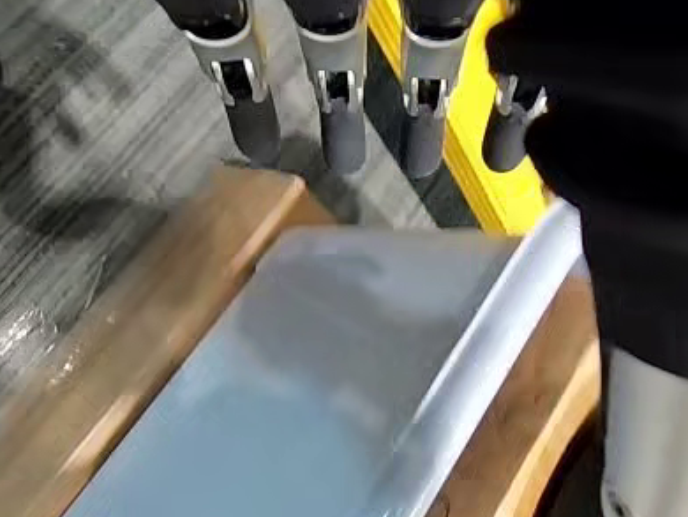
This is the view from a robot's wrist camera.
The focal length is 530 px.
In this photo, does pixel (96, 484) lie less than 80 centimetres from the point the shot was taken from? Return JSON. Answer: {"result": true}
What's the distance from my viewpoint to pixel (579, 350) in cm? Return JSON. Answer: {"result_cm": 29.2}
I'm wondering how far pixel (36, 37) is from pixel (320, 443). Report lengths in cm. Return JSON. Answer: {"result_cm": 47.9}
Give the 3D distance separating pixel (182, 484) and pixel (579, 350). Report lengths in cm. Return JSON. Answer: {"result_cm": 30.6}
